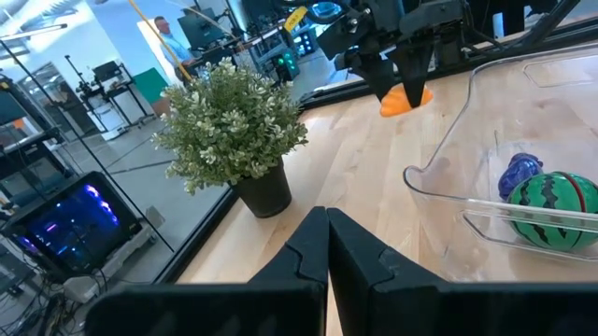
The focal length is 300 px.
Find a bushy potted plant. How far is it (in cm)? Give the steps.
Position in the image: (235, 127)
Edge pixels: (214, 185), (252, 72)
Size in pixels = √((252 - 214)² + (185 - 72)²) = 119 px
True size ≈ 14.2 cm
Depth = focal length · true size / size in pixels = 300 · 14.2 / 119 = 35.8 cm
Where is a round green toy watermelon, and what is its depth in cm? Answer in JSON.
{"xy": [559, 190], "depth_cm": 22.6}
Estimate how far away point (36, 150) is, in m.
2.453
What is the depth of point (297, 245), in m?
0.076
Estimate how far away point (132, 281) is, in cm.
198.7
